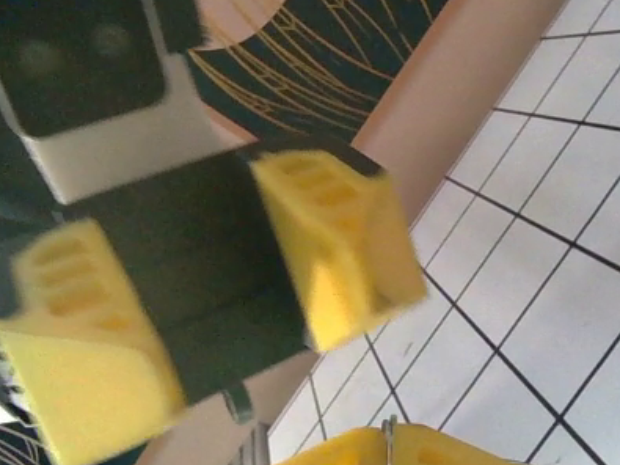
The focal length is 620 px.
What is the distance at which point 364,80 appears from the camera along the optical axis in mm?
766

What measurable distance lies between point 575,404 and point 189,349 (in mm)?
279

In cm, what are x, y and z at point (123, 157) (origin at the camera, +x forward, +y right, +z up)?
(18.2, -5.3, 2.1)

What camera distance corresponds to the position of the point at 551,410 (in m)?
0.382

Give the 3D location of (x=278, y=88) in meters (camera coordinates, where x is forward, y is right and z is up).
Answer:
(0.760, -0.036, 0.174)

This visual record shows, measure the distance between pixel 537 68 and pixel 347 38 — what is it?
22.9 centimetres

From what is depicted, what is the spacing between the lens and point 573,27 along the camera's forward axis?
0.652m

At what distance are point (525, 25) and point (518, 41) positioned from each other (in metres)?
0.021

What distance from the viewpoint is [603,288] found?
1.309 feet

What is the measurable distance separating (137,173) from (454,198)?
1.794 ft

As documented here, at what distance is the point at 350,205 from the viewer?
14.2 centimetres

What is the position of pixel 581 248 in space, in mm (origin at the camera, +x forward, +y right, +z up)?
(442, 202, -12)

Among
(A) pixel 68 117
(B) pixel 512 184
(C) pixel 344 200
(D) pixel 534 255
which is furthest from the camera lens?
(B) pixel 512 184

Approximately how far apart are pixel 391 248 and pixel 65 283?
0.069 m

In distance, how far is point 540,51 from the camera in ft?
2.294

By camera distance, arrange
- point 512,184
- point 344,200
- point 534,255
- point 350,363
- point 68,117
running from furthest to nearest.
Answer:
point 350,363 > point 512,184 > point 534,255 > point 68,117 > point 344,200

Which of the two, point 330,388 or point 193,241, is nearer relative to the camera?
point 193,241

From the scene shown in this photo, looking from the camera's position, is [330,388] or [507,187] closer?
[507,187]

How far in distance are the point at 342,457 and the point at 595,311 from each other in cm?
36.5

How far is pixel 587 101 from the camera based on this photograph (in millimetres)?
543

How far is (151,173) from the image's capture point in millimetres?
186

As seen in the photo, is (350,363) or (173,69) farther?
(350,363)

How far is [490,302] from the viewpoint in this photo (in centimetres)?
51.3
